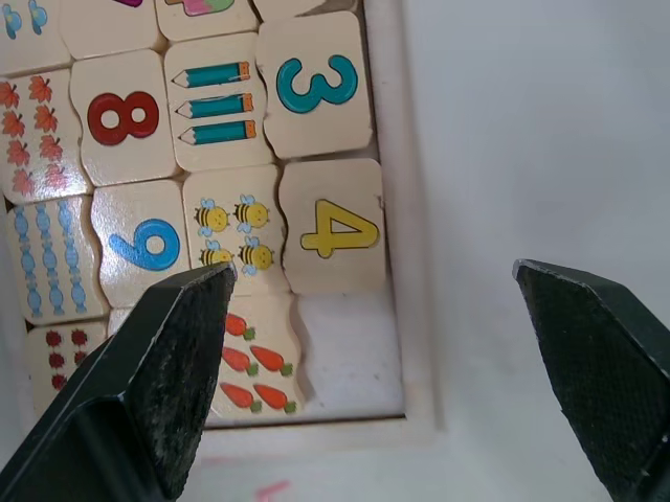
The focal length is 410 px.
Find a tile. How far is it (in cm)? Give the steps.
Position in the image: (310, 63)
Edges: (268, 91), (366, 78)
Apparent size = √((366 - 268)² + (91 - 78)²) = 99 px
Real size ≈ 2.6 cm
Distance = focal length × real size / apparent size = 410 × 2.6 / 99 = 10.8 cm
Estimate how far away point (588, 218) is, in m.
0.110
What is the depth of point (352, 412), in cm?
12.2
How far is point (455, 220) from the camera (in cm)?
11.4
